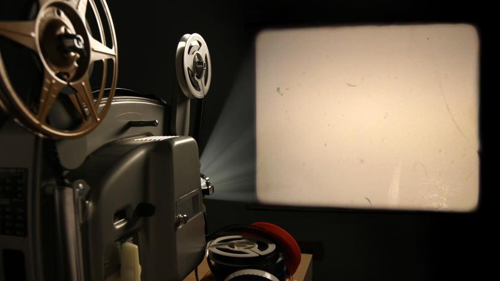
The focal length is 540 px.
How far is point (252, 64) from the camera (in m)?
0.842
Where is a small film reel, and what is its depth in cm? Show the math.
Pixel: (193, 66)
Edges: (190, 34), (196, 98)
Apparent size = sqrt((196 - 190)**2 + (98 - 34)**2) = 64 px
True size ~ 7.5 cm
Distance = focal length * true size / apparent size = 540 * 7.5 / 64 = 63.3 cm
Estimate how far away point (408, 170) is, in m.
0.810
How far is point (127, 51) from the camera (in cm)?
88.4
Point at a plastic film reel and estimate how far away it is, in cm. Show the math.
Pixel: (240, 249)
Edges: (208, 250), (275, 248)
Apparent size = sqrt((275 - 208)**2 + (250 - 248)**2) = 67 px
True size ~ 7.2 cm
Distance = focal length * true size / apparent size = 540 * 7.2 / 67 = 58.0 cm
